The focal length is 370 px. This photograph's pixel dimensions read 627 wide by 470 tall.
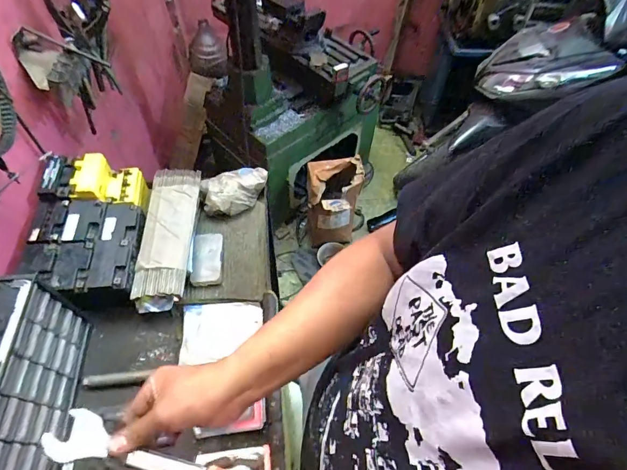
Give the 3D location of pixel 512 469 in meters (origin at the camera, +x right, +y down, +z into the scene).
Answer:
(0.112, 0.133, 0.210)

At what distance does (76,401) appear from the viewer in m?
0.675

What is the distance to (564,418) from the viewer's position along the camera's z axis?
7.58 inches

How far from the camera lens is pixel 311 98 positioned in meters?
1.393

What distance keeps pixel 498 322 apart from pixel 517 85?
4.526ft

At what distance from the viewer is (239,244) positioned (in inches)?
35.03

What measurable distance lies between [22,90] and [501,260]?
102.1 cm

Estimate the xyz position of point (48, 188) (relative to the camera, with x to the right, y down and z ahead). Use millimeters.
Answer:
(-573, -101, 802)

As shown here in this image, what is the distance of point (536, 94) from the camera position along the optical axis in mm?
1283

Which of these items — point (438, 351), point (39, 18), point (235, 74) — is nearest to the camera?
point (438, 351)

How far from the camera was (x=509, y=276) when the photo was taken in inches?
9.57

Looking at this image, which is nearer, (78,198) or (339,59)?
(78,198)

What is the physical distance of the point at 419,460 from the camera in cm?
27.2

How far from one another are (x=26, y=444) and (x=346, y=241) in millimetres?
1319

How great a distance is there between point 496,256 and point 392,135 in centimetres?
189.9

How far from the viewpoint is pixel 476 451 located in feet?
0.756

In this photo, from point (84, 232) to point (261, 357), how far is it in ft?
1.946

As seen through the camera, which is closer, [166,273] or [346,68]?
[166,273]

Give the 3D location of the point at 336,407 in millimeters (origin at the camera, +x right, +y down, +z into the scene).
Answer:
(24, 180, 386)

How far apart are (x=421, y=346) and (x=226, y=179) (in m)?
0.741

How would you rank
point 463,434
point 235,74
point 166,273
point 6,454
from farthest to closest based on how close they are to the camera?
point 235,74, point 166,273, point 6,454, point 463,434

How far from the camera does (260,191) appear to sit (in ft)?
3.127

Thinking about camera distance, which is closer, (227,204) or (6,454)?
(6,454)
